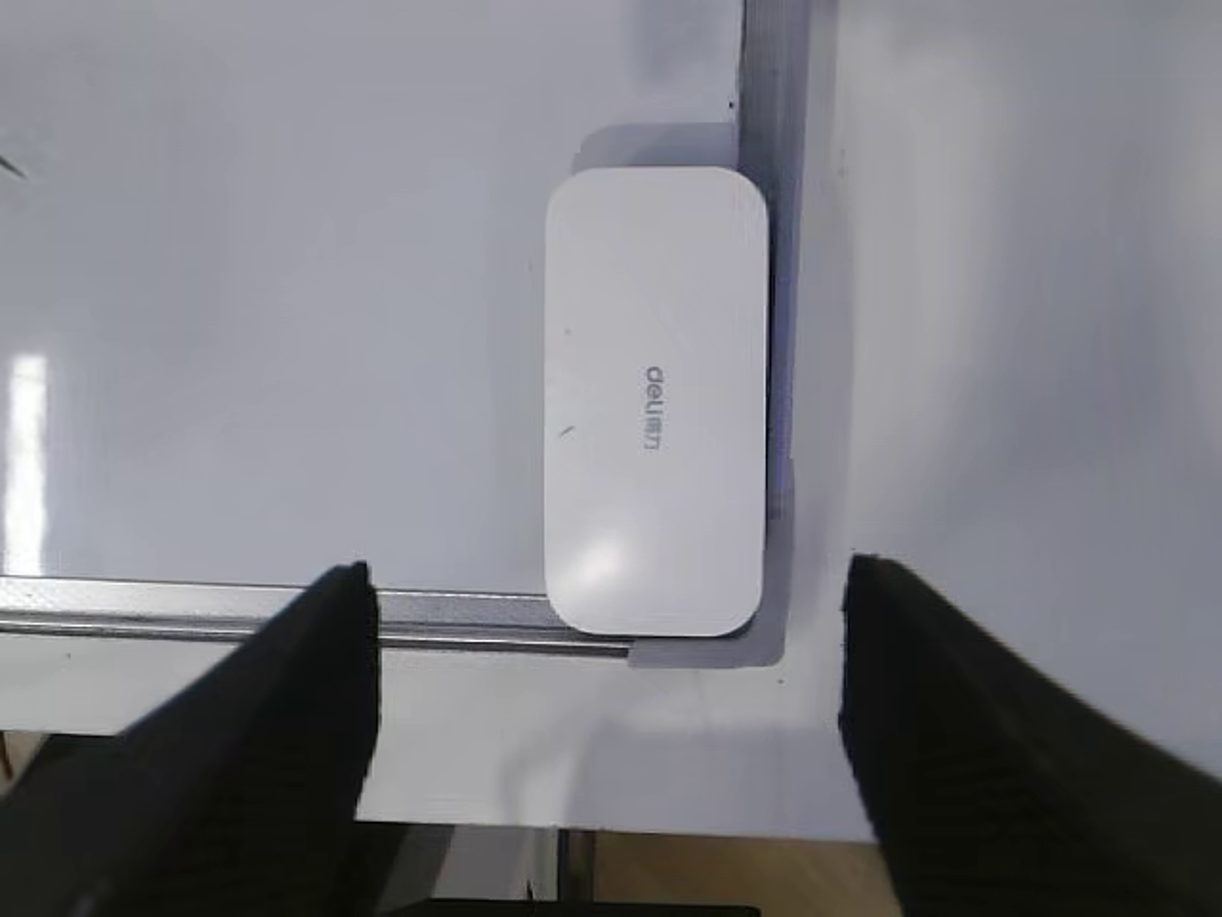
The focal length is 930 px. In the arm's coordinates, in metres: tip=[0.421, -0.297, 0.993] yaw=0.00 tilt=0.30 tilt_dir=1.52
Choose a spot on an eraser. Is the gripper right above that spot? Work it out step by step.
Eraser: at (657, 402)
Going straight down, the gripper lands at: (588, 453)
Error right in the image: about 0.019 m
Error up in the image: about 0.014 m
Image right, in the arm's axes = (cos(yaw), sin(yaw)) = (cos(0.00), sin(0.00)) = (1.000, 0.000)
Image up, in the arm's axes = (-sin(yaw), cos(yaw)) = (0.000, 1.000)
Move = error right * image right + error up * image up = 0.019 * (1.000, 0.000) + 0.014 * (0.000, 1.000) = (0.019, 0.014) m
New position = tip + move = (0.421, -0.297) + (0.019, 0.014) = (0.440, -0.283) m
Distance to move = sqrt(0.019^2 + 0.014^2) = 0.024 m
Lined up (within 0.02 m)? 0.024 >= 0.02, so no
